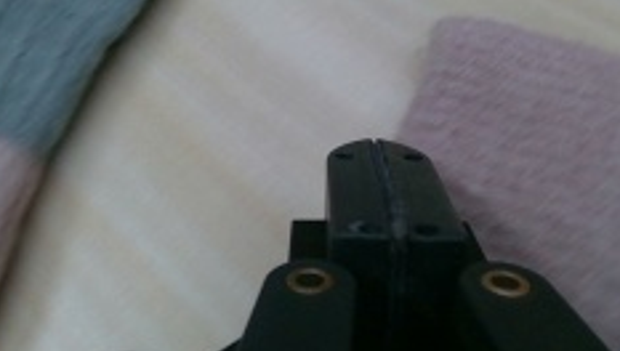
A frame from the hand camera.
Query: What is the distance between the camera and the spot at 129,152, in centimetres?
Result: Close to 14 centimetres.
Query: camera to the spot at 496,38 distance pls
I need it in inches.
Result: Close to 6 inches.
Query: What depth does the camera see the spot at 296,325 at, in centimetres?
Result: Somewhere near 6 centimetres.
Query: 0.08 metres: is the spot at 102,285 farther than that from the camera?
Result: yes
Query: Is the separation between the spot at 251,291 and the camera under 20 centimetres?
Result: yes
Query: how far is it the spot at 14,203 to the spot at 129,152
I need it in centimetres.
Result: The distance is about 3 centimetres.
